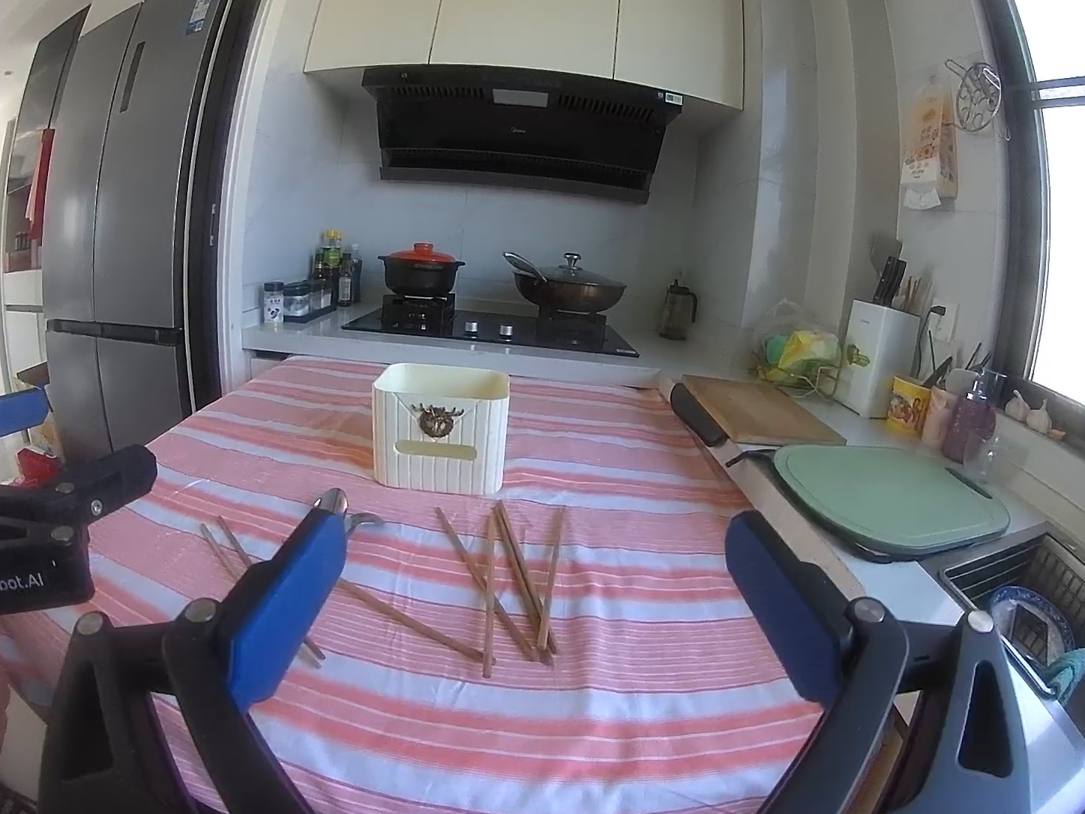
- In the wrist camera image, does the wooden board at x=756, y=413 need to be moved right or left to be at the cream utensil holder at x=439, y=419?
- Left
- which direction does the cream utensil holder at x=439, y=419 need to be dragged to reach the green board at x=888, y=500, right or left?
- Right
- Based on the photo, is the cream utensil holder at x=439, y=419 narrow enough to grip with fingers that open to 0.1 metres?
- No
